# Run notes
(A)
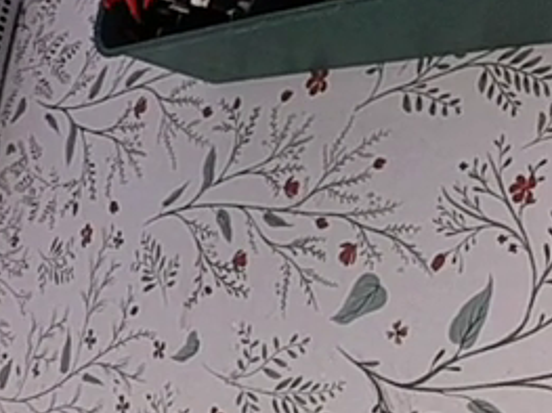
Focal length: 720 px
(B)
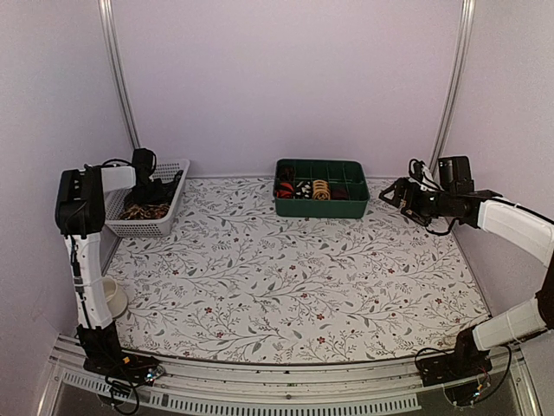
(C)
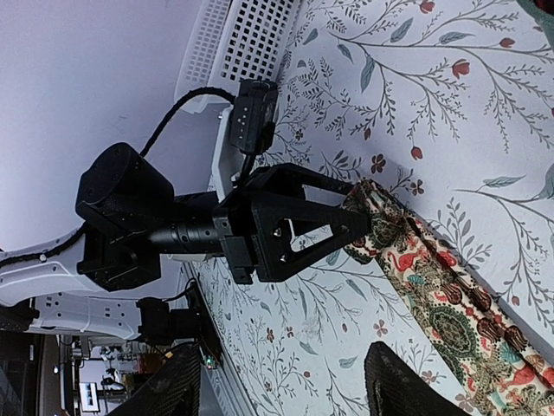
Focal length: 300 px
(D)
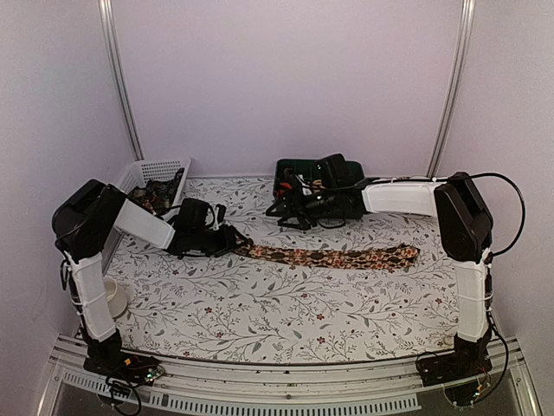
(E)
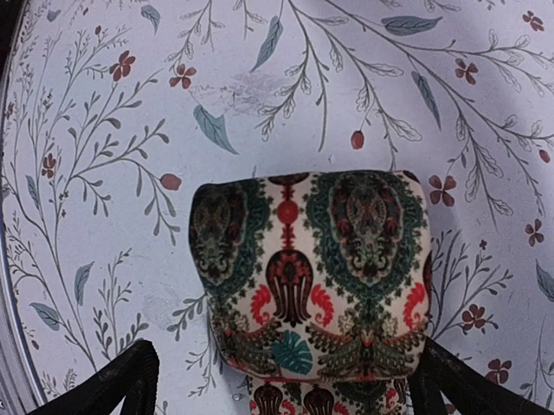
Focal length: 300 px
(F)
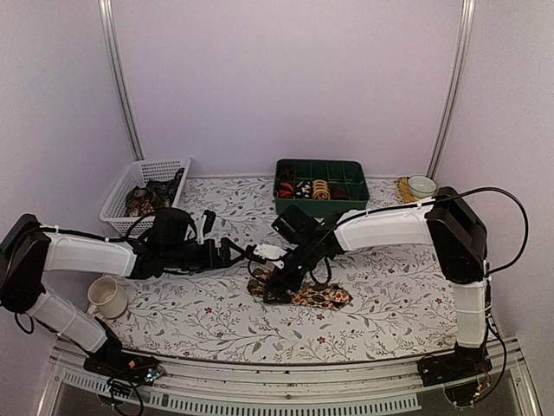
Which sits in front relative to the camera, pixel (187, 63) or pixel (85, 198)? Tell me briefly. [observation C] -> Pretty sure it's pixel (85, 198).
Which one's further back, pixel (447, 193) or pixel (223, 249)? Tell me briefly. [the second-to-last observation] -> My answer is pixel (447, 193).
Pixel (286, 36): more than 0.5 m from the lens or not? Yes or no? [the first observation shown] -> no
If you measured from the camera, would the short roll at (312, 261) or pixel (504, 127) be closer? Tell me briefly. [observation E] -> The short roll at (312, 261) is closest.
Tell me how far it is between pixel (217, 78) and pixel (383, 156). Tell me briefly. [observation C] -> roughly 0.216 m
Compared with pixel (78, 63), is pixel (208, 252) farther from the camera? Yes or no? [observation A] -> no
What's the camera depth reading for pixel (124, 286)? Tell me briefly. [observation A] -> 0.481 m or so.
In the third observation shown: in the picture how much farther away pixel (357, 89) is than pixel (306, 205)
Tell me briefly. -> Close to 0.064 m.
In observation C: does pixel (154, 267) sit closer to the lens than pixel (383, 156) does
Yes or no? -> no
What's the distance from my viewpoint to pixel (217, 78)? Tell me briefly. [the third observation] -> It's 0.324 m away.
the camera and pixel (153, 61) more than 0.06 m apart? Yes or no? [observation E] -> yes
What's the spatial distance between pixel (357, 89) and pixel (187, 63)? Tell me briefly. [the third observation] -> roughly 0.390 m
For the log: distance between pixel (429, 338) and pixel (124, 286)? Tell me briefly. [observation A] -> It comes to 0.240 m.
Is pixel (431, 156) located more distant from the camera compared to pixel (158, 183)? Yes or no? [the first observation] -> no
